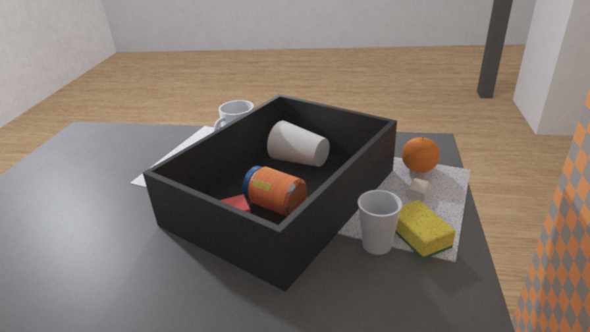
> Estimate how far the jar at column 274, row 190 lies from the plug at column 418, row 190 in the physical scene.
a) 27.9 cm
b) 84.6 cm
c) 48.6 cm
a
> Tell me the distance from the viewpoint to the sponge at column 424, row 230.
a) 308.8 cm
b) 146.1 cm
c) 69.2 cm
c
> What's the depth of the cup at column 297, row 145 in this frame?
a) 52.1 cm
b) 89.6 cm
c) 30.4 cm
b
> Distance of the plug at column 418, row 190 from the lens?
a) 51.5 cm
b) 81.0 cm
b
